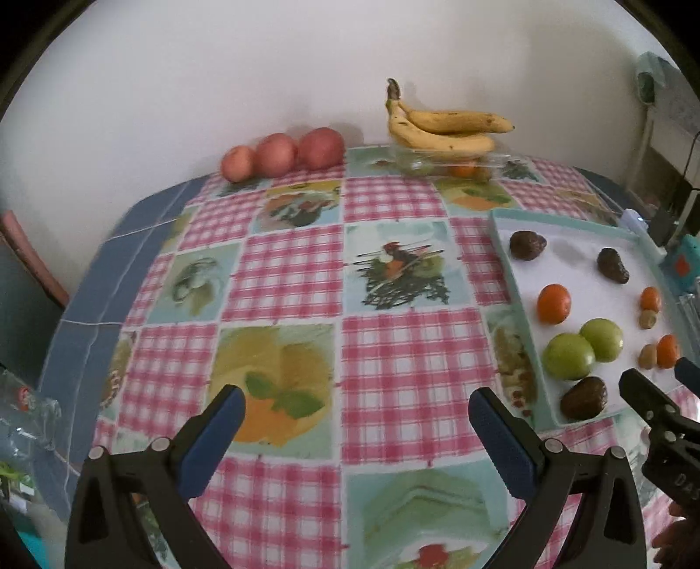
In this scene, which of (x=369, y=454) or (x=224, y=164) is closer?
(x=369, y=454)

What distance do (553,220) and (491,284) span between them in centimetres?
13.6

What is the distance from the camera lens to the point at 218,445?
76mm

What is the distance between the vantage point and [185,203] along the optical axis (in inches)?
16.15

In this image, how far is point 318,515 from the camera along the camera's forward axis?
0.14 m

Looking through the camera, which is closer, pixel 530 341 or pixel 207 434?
pixel 207 434

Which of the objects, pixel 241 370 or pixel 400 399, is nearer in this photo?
pixel 400 399

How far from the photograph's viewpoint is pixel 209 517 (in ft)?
0.45

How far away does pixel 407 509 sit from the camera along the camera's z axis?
14.0cm

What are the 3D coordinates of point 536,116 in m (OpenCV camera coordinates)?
(0.366, -0.386, 0.345)

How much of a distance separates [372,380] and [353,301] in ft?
0.25

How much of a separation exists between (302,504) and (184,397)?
0.14 m

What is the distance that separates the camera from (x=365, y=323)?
0.751ft

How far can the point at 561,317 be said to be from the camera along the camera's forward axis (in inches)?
7.11

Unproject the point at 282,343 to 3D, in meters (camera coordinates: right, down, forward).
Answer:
(-0.062, 0.031, 0.224)

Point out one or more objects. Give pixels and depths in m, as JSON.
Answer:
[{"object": "bare tabletop", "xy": [289, 272], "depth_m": 0.272}]

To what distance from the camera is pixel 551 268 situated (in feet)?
0.77

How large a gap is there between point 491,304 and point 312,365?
0.550ft
